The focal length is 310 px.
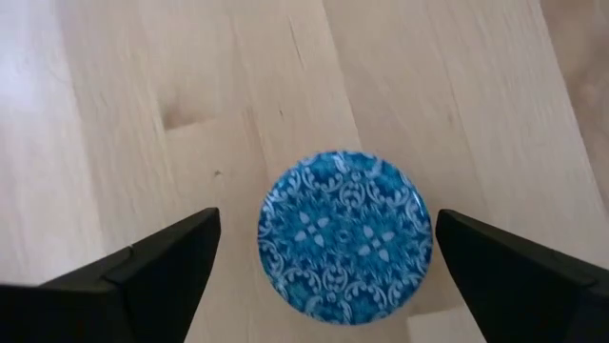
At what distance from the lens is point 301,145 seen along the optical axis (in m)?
0.148

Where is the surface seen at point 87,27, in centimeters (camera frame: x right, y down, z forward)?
(-11.7, -7.8, 16.5)

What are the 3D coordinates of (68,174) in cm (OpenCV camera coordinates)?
(-12.5, 0.2, 16.3)

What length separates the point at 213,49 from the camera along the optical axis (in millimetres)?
156

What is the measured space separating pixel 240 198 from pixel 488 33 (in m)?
0.138

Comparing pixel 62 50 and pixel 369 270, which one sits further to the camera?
pixel 62 50

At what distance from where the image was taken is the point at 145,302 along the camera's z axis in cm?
6.5

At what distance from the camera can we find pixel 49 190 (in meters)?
0.164

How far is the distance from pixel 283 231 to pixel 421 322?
8.3cm

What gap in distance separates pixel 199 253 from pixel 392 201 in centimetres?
6.3

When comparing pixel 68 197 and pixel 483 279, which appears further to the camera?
pixel 68 197

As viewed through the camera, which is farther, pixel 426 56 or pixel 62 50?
pixel 62 50

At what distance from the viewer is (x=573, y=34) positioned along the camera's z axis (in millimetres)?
135

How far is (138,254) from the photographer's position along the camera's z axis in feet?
0.230

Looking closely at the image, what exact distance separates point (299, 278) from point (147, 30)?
0.147 metres

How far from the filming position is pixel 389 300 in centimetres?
10.1

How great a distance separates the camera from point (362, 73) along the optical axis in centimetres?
14.6

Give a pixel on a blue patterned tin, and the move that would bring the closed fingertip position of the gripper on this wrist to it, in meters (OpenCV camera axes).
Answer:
[344, 250], offset (0.003, 0.008, -0.005)
